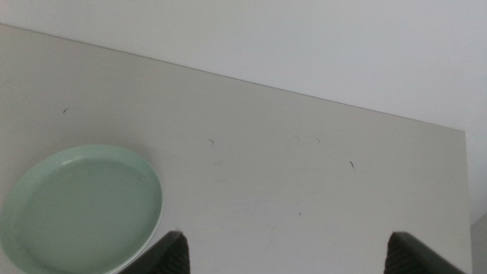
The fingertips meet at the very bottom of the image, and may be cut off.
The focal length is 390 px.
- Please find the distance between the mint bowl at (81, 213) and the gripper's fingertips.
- 444 mm
